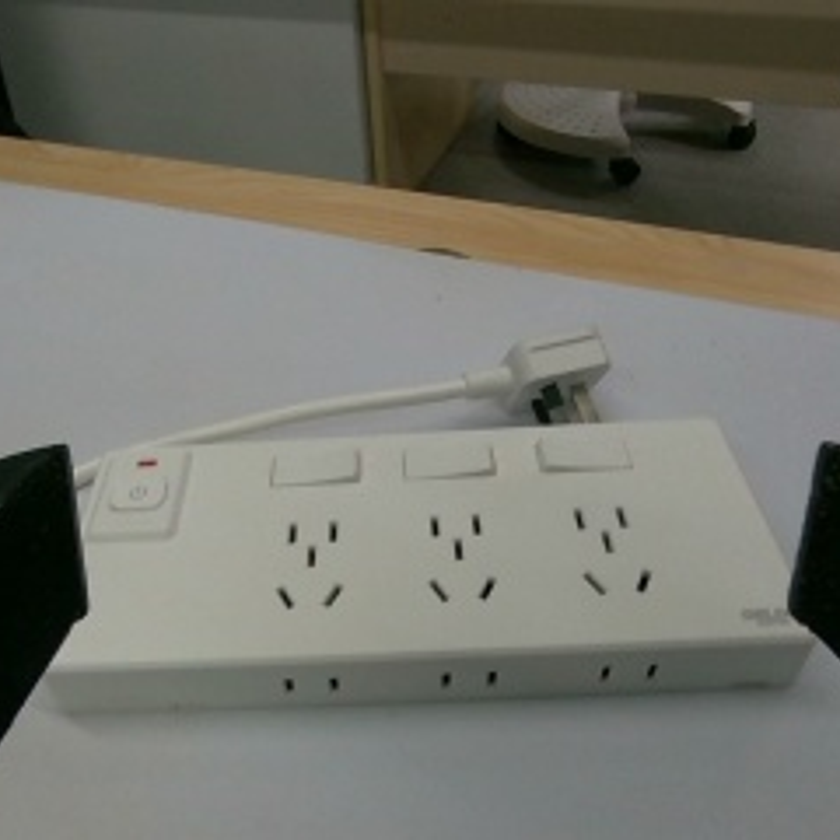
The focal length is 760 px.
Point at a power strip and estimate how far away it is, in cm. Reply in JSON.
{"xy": [540, 561], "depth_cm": 22.0}
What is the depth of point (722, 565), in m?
0.215
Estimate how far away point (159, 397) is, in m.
0.326
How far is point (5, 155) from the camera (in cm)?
58.0
